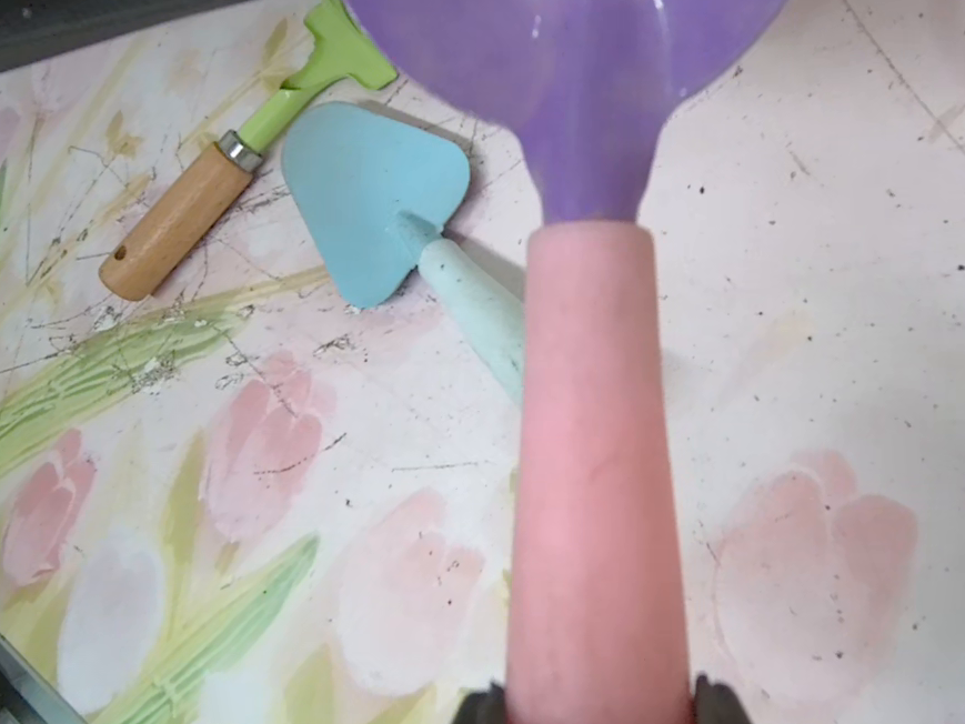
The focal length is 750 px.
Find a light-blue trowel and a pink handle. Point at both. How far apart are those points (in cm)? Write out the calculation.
Light-blue trowel: pixel (374, 172), depth ≈ 31.6 cm
Pink handle: pixel (596, 663), depth ≈ 7.5 cm
Offset across the image ≈ 12.6 cm
Depth offset = 31.6 − 7.5 = 24.1 cm
Straight-line distance = √(offset across the image² + depth offset²) = √(12.6² + 24.1²) = 27.2 cm
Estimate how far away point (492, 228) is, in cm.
29.5
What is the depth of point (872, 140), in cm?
24.5
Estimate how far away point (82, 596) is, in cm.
32.4
